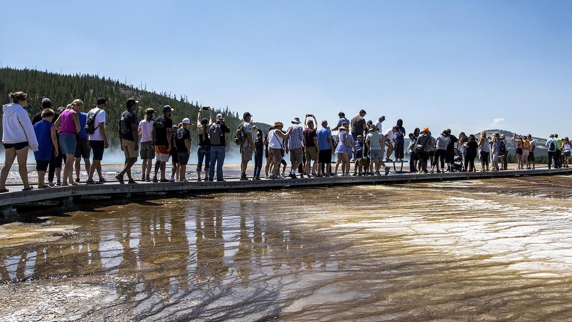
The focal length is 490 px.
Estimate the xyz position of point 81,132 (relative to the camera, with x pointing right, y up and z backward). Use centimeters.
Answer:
(-419, 59, -1014)

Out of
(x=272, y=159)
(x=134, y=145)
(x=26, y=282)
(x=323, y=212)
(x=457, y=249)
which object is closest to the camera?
(x=26, y=282)

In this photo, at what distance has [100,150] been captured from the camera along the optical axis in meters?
10.4

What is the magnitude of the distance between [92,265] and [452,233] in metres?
4.13

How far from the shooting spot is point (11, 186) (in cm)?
969

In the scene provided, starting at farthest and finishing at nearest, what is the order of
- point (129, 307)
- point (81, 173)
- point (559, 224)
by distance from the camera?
1. point (81, 173)
2. point (559, 224)
3. point (129, 307)

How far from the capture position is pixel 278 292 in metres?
3.73

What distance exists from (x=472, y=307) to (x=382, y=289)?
0.69 metres

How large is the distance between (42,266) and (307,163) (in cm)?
1132

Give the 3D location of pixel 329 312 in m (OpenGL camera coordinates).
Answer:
(0.30, -1.02, -3.26)

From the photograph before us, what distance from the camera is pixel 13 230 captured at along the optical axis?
6547 mm

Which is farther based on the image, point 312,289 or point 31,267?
point 31,267

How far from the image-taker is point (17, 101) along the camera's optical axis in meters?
8.23

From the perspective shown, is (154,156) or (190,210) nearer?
(190,210)

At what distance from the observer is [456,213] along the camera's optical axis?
796 centimetres

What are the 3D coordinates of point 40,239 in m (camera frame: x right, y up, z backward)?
(-2.92, -0.93, -5.89)

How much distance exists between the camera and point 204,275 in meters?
4.18

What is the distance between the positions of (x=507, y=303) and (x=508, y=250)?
1.81 m

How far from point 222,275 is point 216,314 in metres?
0.94

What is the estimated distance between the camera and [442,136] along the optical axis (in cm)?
1855

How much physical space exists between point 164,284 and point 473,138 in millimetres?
17423

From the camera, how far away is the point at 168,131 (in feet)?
36.6

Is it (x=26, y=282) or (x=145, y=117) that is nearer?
(x=26, y=282)
